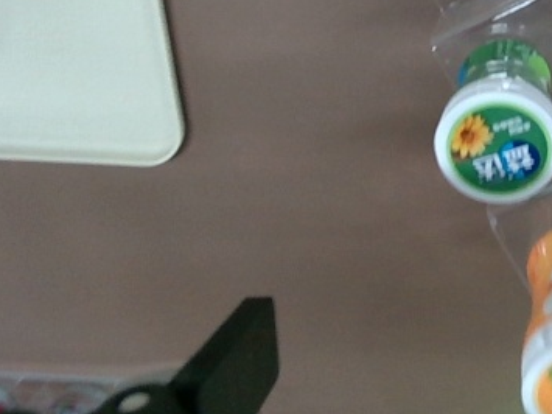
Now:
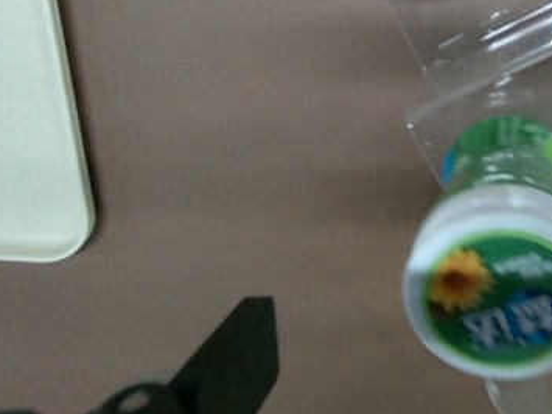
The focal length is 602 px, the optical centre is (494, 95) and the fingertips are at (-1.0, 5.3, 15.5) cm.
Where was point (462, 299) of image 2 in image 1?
[472, 148]
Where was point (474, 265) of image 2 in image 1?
[480, 125]
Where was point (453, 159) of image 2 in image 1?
[464, 70]
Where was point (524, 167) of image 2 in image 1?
[514, 68]
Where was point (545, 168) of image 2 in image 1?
[529, 72]
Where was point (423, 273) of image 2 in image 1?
[447, 131]
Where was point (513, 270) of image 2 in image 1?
[504, 128]
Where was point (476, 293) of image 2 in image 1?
[481, 144]
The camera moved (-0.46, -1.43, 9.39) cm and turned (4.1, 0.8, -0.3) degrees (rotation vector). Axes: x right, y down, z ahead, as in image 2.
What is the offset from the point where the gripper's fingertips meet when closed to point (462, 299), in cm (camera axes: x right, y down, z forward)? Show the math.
In image 1: (472, 148)
Lens distortion: small
With the camera's turn undone = (472, 148) rotated by (-4.1, -0.8, 0.3) degrees = (463, 192)
Parallax in y = 192 − 299 = -107 px
Pixels from centre = 192 − 95 = 97 px
Depth = (focal length × move down − pixels from centre × move ahead) / parallax = (602 × (-1.43) − 97 × 9.39) / (-107) = (-860.86 − 910.83) / (-107) = -1771.69 / (-107) = 16.6 cm
Right of the camera = (x − centre x) × depth / focal length = (462 − 494) × 16.6 / 602 = -0.9 cm
Down from the camera = (y − centre y) × depth / focal length = (299 − 95) × 16.6 / 602 = 5.6 cm
From the fingertips = (right, down, depth) − fingertips = (-0.9, 5.6, 16.6) − (-1.0, 5.3, 15.5) = (0.1, 0.3, 1.1) cm
Is that point where the fingertips would close? maybe
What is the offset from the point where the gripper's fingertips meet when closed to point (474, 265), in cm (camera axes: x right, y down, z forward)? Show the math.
In image 1: (480, 125)
Lens distortion: small
With the camera's turn undone = (480, 125) rotated by (-4.1, -0.8, 0.3) degrees = (471, 168)
Parallax in y = 168 − 265 = -97 px
Pixels from centre = 168 − 95 = 73 px
Depth = (focal length × move down − pixels from centre × move ahead) / parallax = (602 × (-1.43) − 73 × 9.39) / (-97) = (-860.86 − 685.47) / (-97) = -1546.33 / (-97) = 15.9 cm
Right of the camera = (x − centre x) × depth / focal length = (474 − 494) × 15.9 / 602 = -0.5 cm
Down from the camera = (y − centre y) × depth / focal length = (265 − 95) × 15.9 / 602 = 4.5 cm
From the fingertips = (right, down, depth) − fingertips = (-0.5, 4.5, 15.9) − (-1.0, 5.3, 15.5) = (0.5, -0.8, 0.4) cm
Is that point where the fingertips would close? maybe
